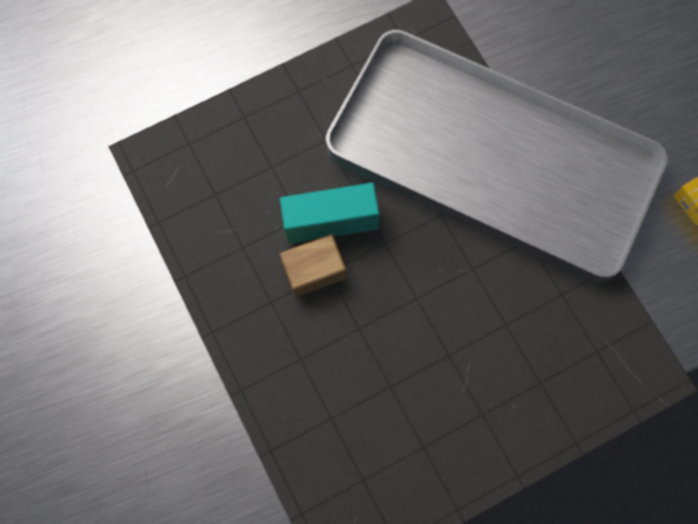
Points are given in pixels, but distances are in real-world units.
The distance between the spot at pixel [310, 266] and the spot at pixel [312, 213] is 0.043 m.
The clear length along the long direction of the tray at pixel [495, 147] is 0.266 m.
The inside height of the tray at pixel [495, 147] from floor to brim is 0.020 m.
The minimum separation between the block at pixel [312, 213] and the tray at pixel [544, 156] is 0.015 m.
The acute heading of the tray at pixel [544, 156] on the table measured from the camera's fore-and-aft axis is 61 deg.
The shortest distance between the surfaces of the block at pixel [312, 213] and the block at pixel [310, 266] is 0.006 m.
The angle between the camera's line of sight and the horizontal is 74 deg.
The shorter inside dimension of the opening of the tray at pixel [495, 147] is 0.128 m.
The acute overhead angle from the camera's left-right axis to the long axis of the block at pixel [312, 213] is 9 deg.
